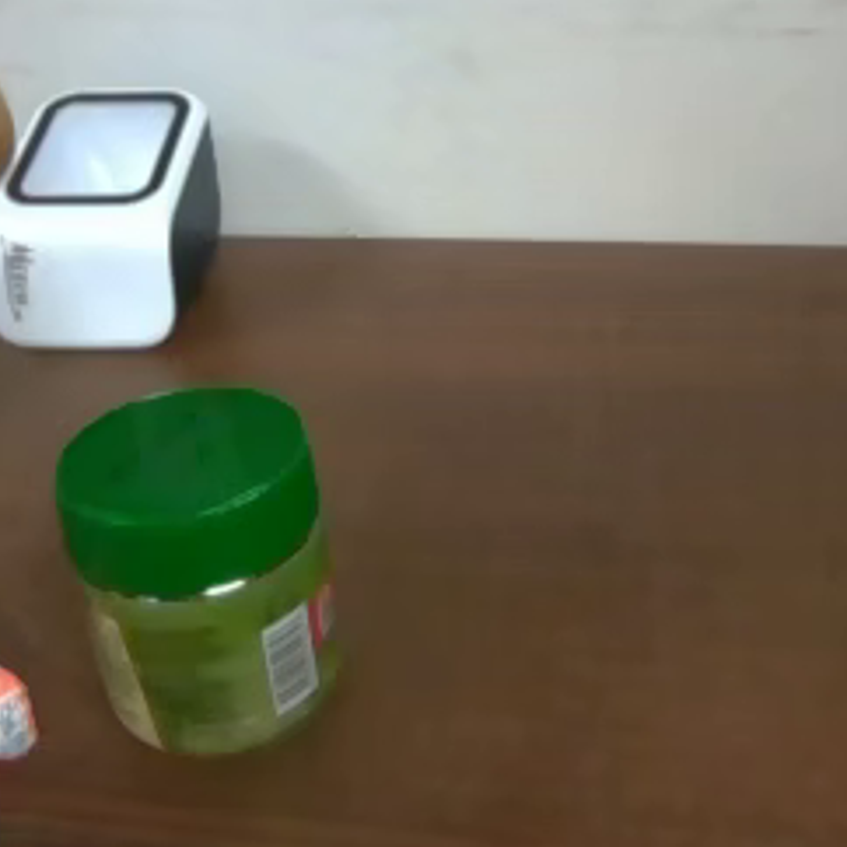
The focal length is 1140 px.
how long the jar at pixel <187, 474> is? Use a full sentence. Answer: At its longest, the jar at pixel <187, 474> measures roughly 3.9 inches.
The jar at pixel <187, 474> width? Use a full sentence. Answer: Side to side, the width of the jar at pixel <187, 474> is about 2.4 inches.
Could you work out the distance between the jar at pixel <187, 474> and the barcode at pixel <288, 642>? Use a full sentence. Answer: The straight-line distance between the jar at pixel <187, 474> and the barcode at pixel <288, 642> is 2.1 inches.
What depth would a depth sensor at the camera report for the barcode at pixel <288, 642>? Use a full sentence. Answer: The estimated depth of the barcode at pixel <288, 642> from the camera is 12.0 inches.
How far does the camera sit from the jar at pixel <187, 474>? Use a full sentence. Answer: The jar at pixel <187, 474> lies at roughly 11.4 inches from the camera.
